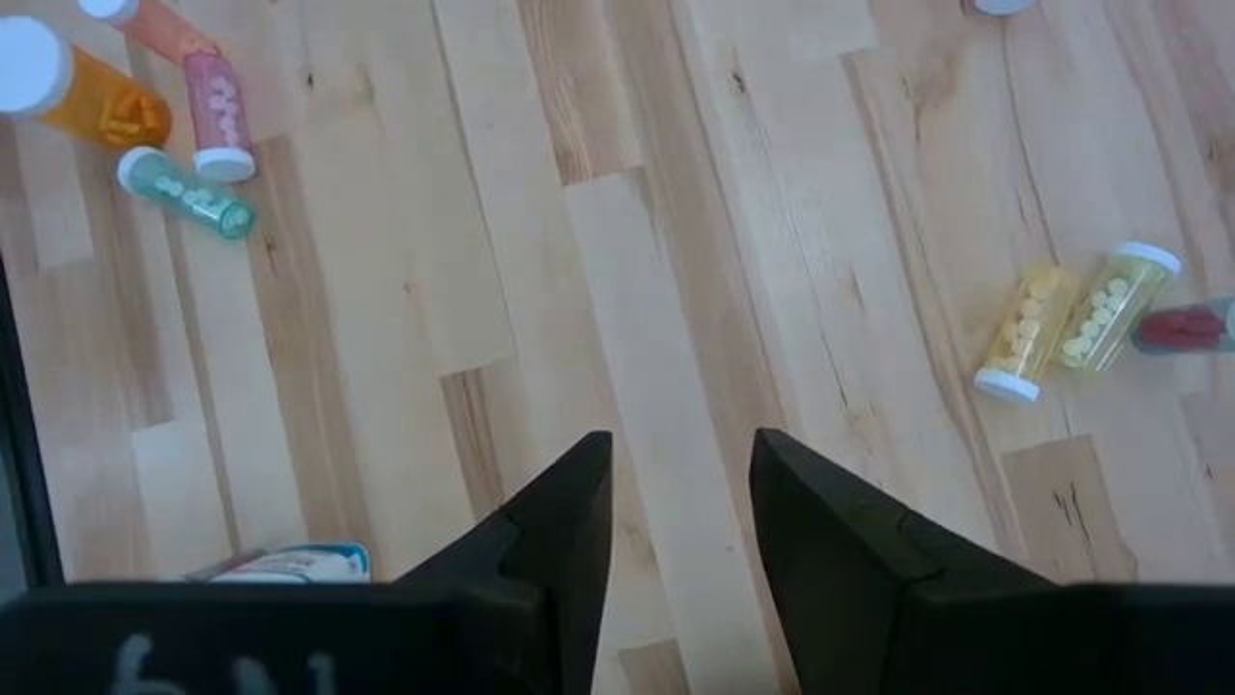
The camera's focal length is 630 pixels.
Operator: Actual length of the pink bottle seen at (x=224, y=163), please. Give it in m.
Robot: 0.072 metres
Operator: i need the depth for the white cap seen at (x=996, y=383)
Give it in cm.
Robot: 28.5 centimetres
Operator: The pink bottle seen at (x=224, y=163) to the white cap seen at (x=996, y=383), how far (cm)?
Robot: 39.7 centimetres
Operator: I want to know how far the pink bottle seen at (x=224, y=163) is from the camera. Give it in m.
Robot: 0.320 metres
